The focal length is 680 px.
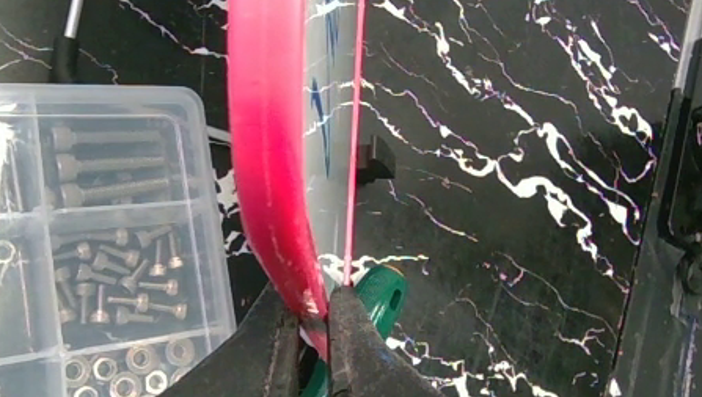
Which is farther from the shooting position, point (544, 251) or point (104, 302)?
point (544, 251)

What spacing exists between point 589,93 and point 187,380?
1.501 feet

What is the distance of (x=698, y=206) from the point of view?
51.5 cm

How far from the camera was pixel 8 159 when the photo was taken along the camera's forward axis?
0.235 m

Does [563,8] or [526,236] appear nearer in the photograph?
[526,236]

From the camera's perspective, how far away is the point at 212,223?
269 mm

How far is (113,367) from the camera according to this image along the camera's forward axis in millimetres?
240

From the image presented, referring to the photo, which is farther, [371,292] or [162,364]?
[371,292]

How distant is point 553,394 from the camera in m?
0.409

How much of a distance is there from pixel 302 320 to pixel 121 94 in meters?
0.172

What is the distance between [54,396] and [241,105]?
18.3 centimetres

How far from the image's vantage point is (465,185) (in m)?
0.409

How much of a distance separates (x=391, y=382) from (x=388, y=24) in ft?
1.123

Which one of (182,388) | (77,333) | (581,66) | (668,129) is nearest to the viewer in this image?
(182,388)

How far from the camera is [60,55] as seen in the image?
0.295 meters

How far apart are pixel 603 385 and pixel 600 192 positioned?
0.425 feet

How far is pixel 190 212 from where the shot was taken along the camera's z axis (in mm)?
265

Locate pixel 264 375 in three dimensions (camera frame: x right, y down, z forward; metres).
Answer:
(-0.011, 0.023, 0.089)

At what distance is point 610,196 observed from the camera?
0.477 meters

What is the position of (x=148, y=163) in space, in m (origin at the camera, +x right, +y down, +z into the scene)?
(-0.079, -0.013, 0.260)

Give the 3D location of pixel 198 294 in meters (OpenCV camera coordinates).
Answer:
(-0.059, 0.037, 0.260)

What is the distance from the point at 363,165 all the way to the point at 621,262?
0.217 metres

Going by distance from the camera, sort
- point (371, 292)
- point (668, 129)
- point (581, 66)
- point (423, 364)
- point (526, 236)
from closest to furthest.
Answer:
point (371, 292), point (423, 364), point (526, 236), point (581, 66), point (668, 129)
